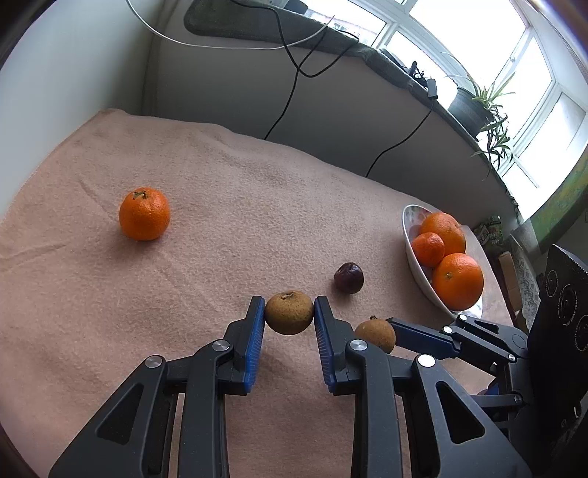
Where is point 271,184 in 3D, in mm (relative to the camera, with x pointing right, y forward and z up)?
(-18, 221, 60)

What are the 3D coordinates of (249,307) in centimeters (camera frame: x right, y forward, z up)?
(-1.9, 10.6, -3.1)

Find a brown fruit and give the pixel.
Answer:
[289, 312]

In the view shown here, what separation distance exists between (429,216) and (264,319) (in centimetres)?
25.1

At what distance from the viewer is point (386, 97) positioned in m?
0.335

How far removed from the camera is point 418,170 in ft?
1.570

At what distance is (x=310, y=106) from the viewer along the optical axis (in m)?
0.348

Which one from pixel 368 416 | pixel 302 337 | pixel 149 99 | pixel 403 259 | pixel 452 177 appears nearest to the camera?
pixel 368 416

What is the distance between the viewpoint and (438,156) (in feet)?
1.460

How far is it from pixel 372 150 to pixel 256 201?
1.146ft

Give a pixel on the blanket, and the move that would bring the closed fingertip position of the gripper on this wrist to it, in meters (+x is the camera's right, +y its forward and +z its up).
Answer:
[221, 228], offset (-0.051, 0.035, 0.047)

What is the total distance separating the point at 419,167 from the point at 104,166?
23.74 inches

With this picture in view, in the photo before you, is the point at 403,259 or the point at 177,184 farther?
the point at 403,259

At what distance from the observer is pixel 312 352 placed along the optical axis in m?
0.135

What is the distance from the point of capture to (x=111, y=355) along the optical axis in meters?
0.082

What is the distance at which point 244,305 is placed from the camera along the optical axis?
5.45 inches

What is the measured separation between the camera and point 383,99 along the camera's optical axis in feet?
1.112

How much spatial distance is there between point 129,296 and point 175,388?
0.239 feet
